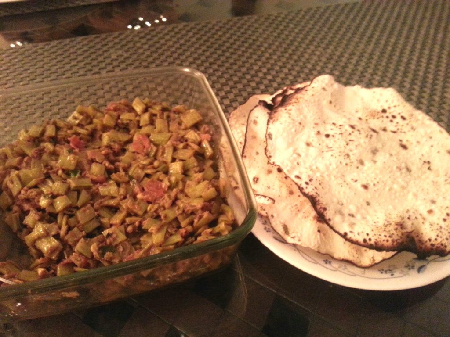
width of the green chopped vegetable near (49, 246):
1.5 cm
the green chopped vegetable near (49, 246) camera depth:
38.2 cm
